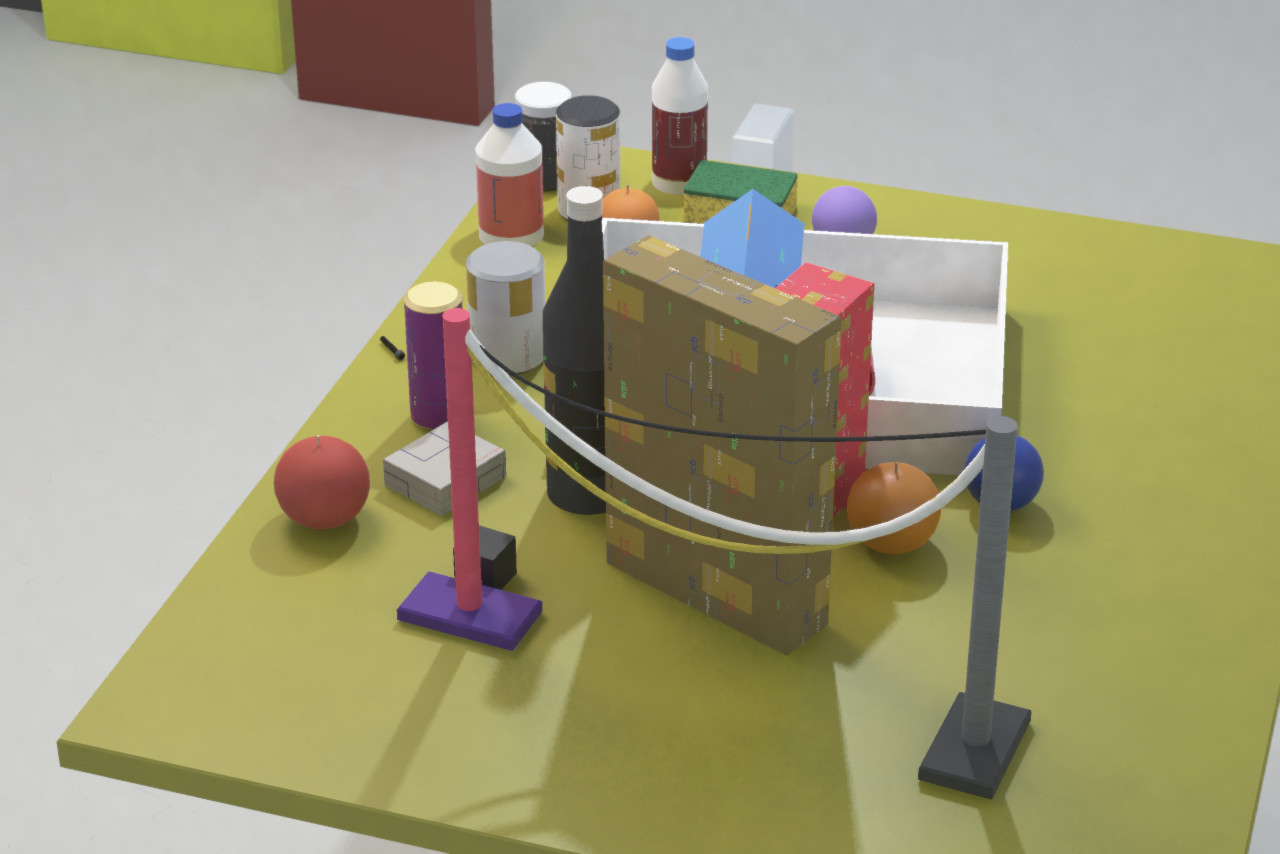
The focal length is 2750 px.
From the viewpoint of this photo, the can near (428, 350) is 250cm away.
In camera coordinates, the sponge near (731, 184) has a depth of 287cm.
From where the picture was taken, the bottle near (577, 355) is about 235cm away.
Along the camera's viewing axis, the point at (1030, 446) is 241cm out.
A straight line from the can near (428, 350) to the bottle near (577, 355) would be 21cm long.
